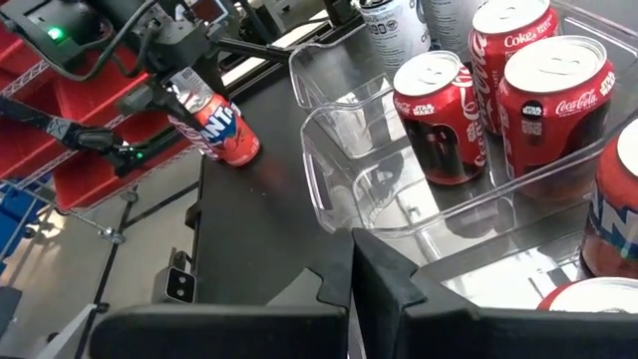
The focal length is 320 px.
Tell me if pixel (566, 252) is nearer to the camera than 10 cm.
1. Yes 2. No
2

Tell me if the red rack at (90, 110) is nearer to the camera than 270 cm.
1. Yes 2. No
1

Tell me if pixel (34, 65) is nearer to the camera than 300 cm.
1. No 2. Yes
2

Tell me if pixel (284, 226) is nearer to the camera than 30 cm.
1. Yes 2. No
2

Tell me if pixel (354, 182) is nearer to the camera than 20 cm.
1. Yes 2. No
2

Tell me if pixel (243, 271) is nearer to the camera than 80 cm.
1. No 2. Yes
2

